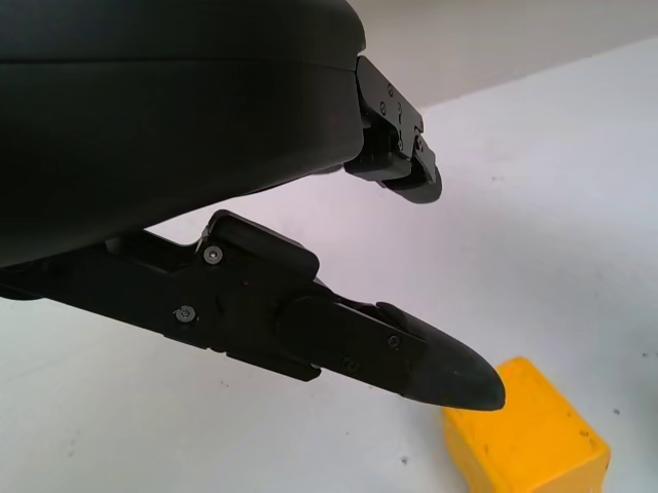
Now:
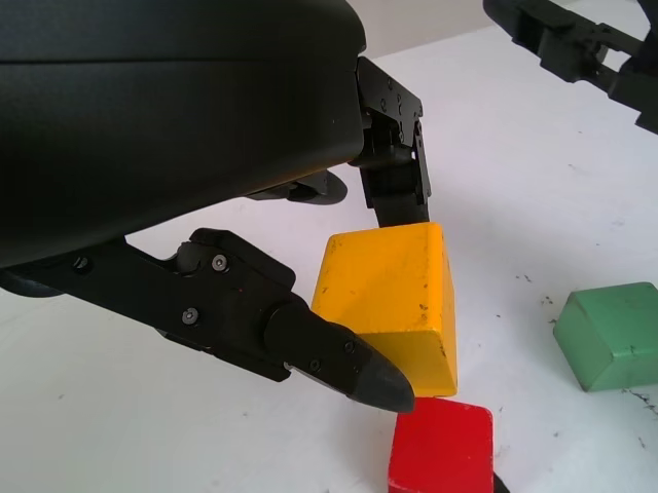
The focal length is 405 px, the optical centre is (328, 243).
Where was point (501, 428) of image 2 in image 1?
out of view
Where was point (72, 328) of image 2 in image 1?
[92, 370]
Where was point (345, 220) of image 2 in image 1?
[398, 266]
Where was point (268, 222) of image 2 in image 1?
hidden
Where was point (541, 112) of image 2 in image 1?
[654, 142]
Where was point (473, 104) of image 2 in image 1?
[561, 137]
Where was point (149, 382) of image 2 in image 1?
[150, 443]
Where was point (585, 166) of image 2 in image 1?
out of view
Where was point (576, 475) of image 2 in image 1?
out of view
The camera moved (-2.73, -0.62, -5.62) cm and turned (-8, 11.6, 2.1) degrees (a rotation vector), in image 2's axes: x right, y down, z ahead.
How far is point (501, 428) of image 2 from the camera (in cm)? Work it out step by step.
Match in image 1: out of view, so can't triangulate
Depth ≈ 25.0 cm
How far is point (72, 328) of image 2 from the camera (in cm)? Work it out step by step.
Match in image 1: (92, 370)
Lens distortion: small
Corrected for the turn = (92, 370) rotated by (8, -11.6, -2.1) degrees = (-17, 335)
Disparity in x = -17 - 72 = -89 px
Pixels from centre = -17 - 328 = -345 px
Depth = (focal length * move right - pixels from centre * move ahead) / disparity = (405 * (-2.73) - (-345) * (-5.62)) / (-89) = (-1105.65 - 1938.9) / (-89) = -3044.55 / (-89) = 34.2 cm
